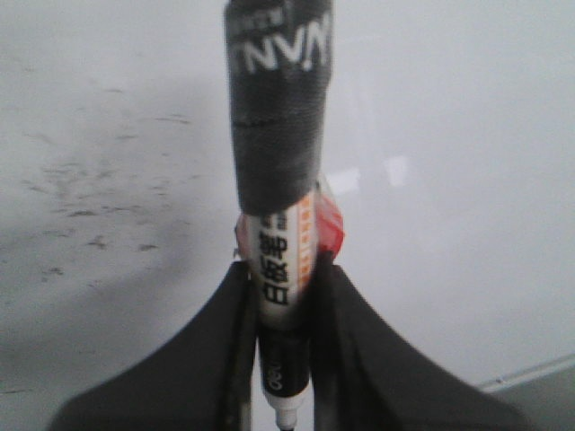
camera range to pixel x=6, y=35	0.136 m
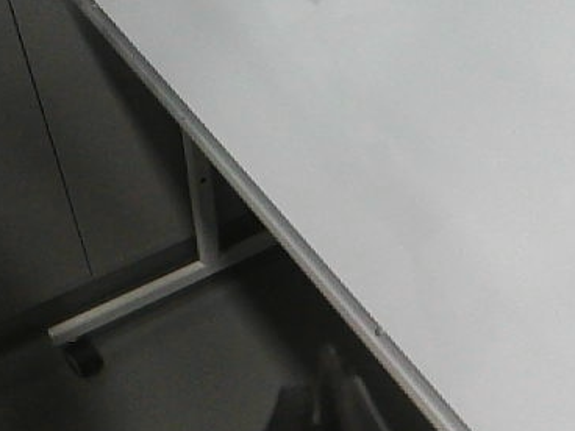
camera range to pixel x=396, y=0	0.516 m
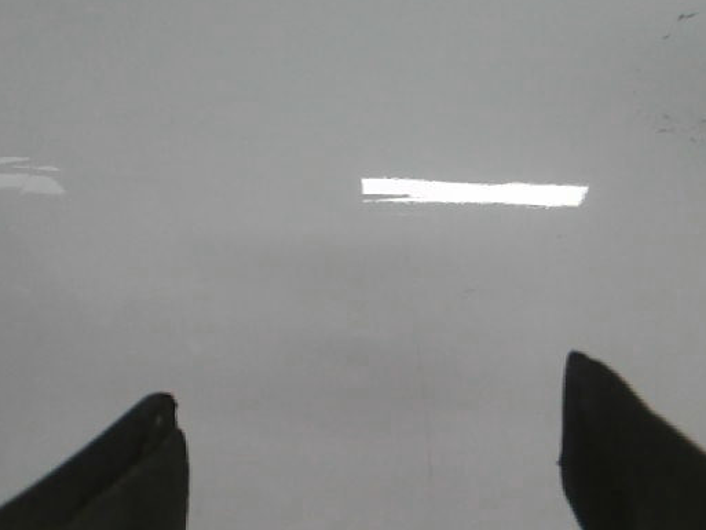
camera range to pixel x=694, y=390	0.360 m
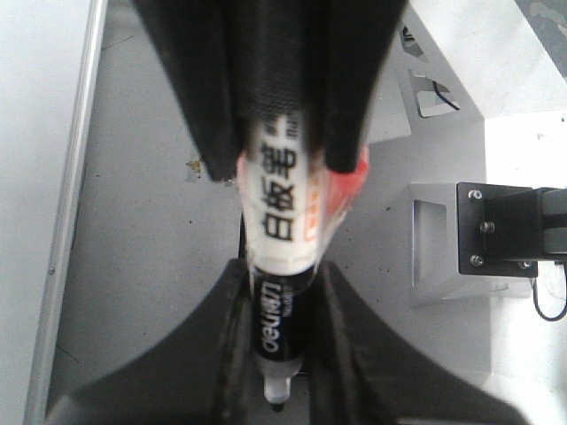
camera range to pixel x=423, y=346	0.508 m
